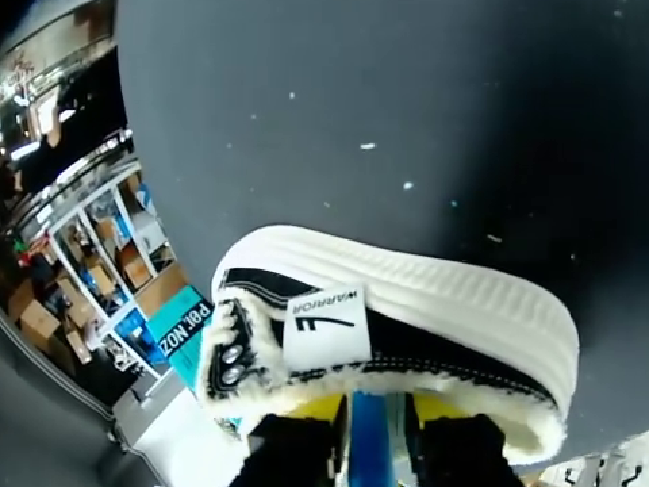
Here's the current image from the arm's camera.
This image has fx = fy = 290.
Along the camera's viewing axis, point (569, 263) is 7 cm out.
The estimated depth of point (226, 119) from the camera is 17 cm.
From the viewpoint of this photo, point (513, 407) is 6 cm away.
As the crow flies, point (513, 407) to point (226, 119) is 21 cm.
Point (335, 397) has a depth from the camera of 9 cm.
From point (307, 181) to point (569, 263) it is 13 cm.
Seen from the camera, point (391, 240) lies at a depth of 13 cm.
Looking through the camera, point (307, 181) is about 15 cm away.
